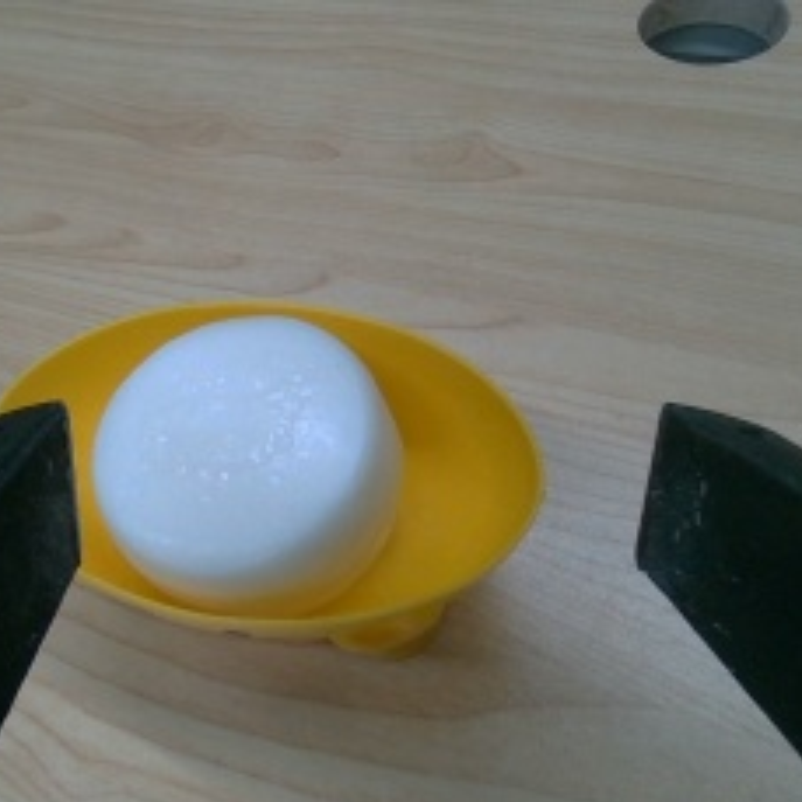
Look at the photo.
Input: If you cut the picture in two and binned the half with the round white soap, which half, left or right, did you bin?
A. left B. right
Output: A
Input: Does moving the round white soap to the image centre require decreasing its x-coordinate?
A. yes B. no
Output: B
